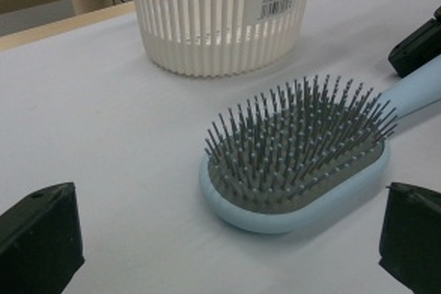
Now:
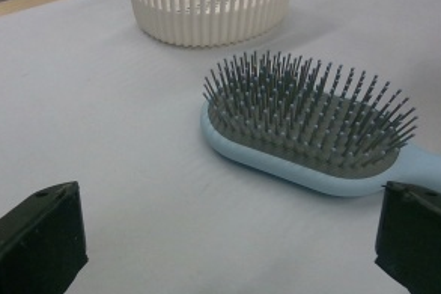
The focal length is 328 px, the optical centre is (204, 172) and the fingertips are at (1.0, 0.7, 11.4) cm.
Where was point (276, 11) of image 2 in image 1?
[287, 39]
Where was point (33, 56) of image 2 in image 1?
[43, 88]
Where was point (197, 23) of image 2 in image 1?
[208, 53]
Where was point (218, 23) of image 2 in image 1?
[229, 53]
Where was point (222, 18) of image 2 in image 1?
[232, 48]
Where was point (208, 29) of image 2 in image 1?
[218, 59]
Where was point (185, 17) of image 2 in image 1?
[195, 47]
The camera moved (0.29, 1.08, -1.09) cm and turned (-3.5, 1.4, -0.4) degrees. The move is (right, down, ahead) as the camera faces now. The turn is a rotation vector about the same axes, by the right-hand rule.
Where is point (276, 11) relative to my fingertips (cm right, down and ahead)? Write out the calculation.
In image 1: (287, 39)
Lens distortion: small
With the camera's turn undone = (287, 39) rotated by (3.5, -1.4, 0.4) degrees = (282, 17)
Shift in x = 282 - 276 = 6 px, too small to triangulate
Estimated depth ≈ 28.2 cm
Right of the camera = (x - centre x) × depth / focal length = (276 - 204) × 28.2 / 328 = 6.2 cm
Down from the camera = (y - centre y) × depth / focal length = (11 - 172) × 28.2 / 328 = -13.8 cm
From the fingertips = (right, down, depth) - fingertips = (6.2, -13.8, 28.2) - (1.0, 0.7, 11.4) = (5.2, -14.5, 16.8) cm
Would the fingertips close on that exact spot? no
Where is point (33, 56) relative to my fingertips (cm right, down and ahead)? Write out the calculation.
In image 1: (43, 88)
Lens distortion: small
With the camera's turn undone = (43, 88) rotated by (3.5, -1.4, 0.4) degrees = (31, 64)
Shift in y = 64 - 56 = 8 px, too small to triangulate
Estimated depth ≈ 27.5 cm
Right of the camera ≈ -14.5 cm
Down from the camera ≈ -9.8 cm
From the fingertips = (right, down, depth) - fingertips = (-14.5, -9.8, 27.5) - (1.0, 0.7, 11.4) = (-15.5, -10.5, 16.1) cm
Would the fingertips close on that exact spot? no
